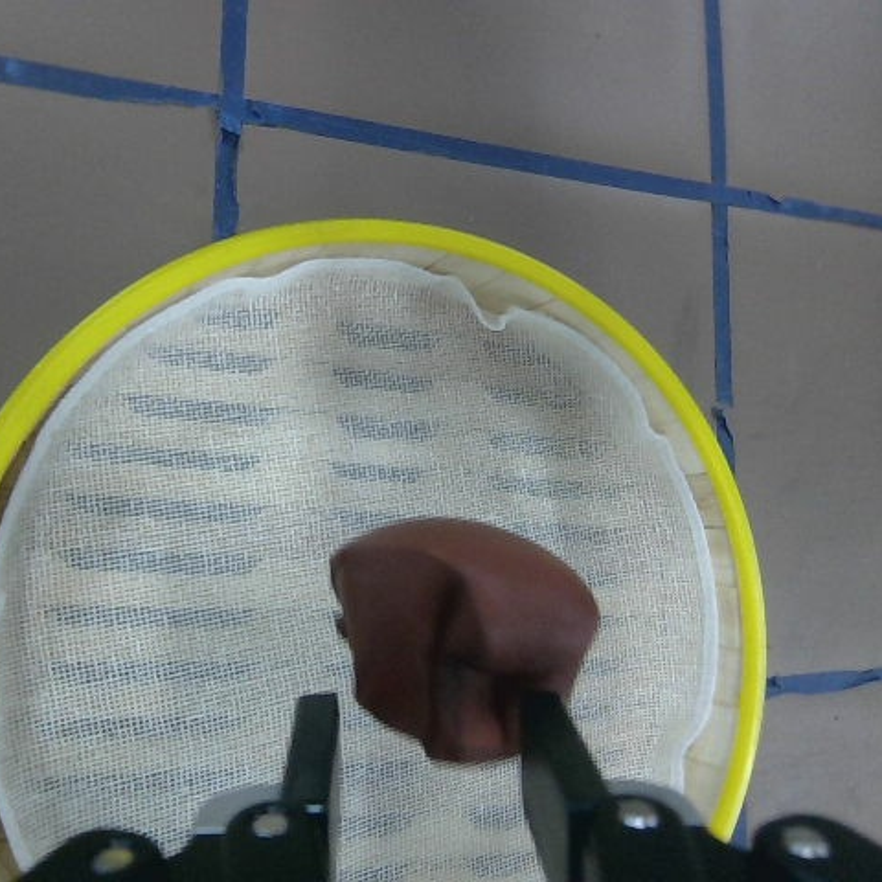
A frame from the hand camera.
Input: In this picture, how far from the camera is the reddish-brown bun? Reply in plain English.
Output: Depth: 196 mm.
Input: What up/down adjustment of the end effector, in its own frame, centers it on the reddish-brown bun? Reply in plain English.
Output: Offset is 14 mm up.
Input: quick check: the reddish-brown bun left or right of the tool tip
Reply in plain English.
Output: Right, I think.
